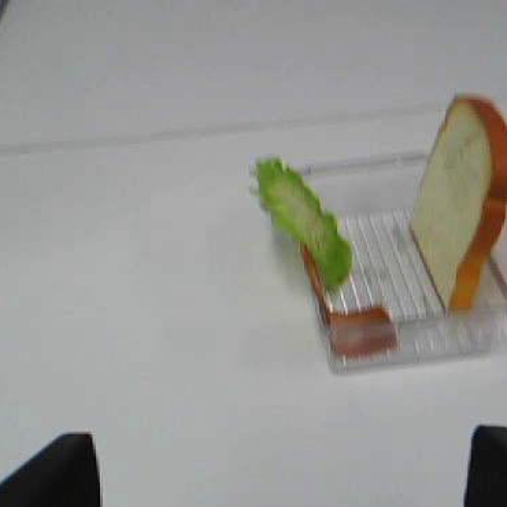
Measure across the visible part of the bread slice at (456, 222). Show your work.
True size ≈ 14.6 cm
Opposite edges: (437, 292), (491, 103)
Size in the image = sqrt((491 - 437)^2 + (292 - 103)^2) = 197 px
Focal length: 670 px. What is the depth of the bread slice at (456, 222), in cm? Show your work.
Depth = focal length * true size / size in the image = 670 * 14.6 / 197 = 49.7 cm
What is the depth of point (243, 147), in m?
0.701
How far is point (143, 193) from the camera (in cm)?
65.0
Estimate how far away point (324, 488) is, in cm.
42.2
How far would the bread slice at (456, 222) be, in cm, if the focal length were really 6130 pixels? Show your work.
Depth = focal length * true size / size in the image = 6130 * 14.6 / 197 = 454.3 cm
